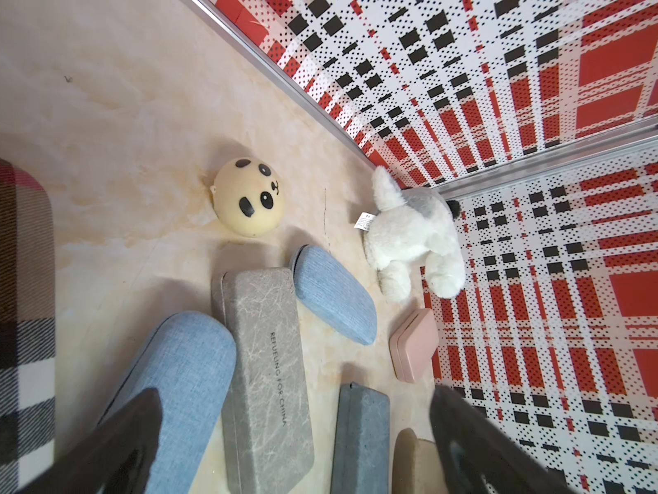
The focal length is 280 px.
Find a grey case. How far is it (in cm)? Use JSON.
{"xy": [360, 469], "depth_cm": 27.9}
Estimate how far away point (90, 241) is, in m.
0.172
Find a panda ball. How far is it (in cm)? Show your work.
Location: (247, 191)
Edges: (216, 212), (280, 181)
Span in the image = √((280 − 216)² + (212 − 181)²) = 71 px
Physical span ≈ 6.1 cm
Depth = focal length × physical span ÷ span in the image = 280 × 6.1 ÷ 71 = 24.1 cm
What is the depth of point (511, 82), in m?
0.421
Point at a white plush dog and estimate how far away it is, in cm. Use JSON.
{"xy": [412, 229], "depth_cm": 38.2}
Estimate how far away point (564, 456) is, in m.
0.482
